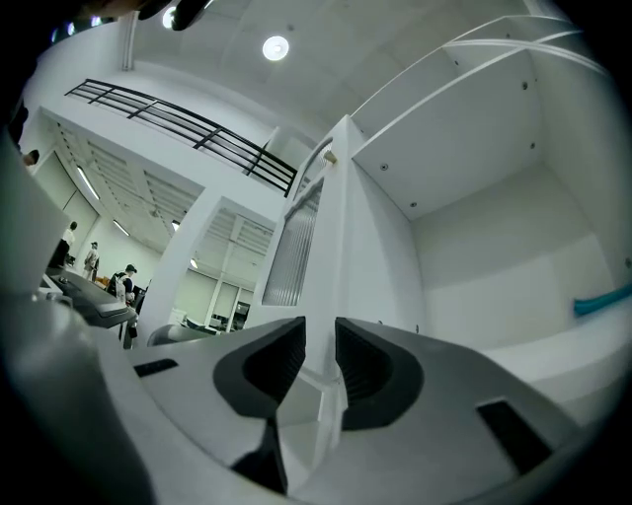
Give me the range from the camera to the point at (301, 147). I need it in m. 3.46 m
For this image, determine the depth of the small knob. I need it in m. 0.26 m
Find the distance between the point at (284, 127) and the camera. I need it in m. 3.04 m
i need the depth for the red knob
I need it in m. can't see any red knob
